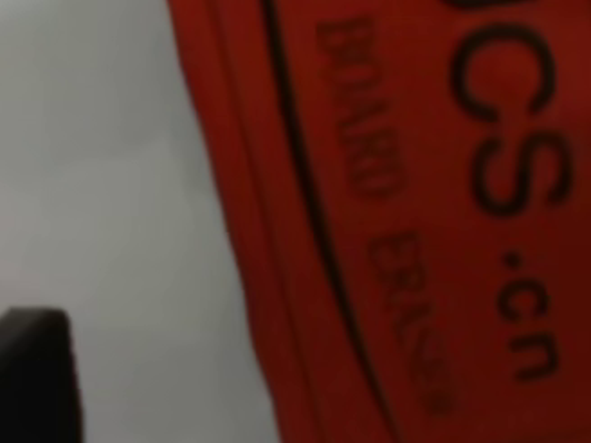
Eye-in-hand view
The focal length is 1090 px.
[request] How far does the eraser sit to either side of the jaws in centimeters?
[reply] left: 0.7 centimeters
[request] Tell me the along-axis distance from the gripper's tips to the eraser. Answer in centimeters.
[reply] 1.9 centimeters
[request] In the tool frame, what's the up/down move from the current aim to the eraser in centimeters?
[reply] up: 2.7 centimeters
